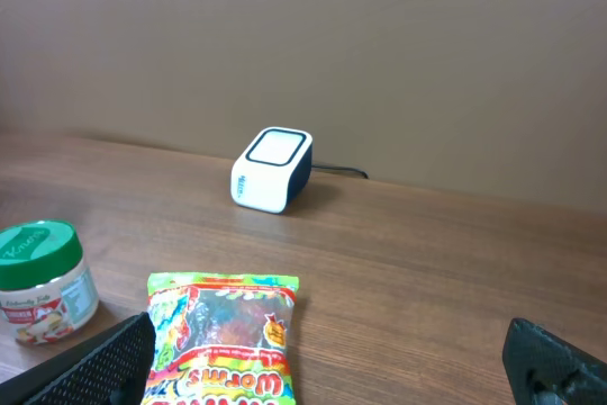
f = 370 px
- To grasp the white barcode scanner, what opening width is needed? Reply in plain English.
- The real width of the white barcode scanner is roughly 10.9cm.
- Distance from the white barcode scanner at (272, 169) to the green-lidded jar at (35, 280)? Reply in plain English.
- The distance from the green-lidded jar to the white barcode scanner is 28.7cm.
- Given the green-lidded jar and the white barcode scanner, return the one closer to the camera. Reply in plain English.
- From the camera's viewpoint, the closer of the green-lidded jar and the white barcode scanner is the green-lidded jar.
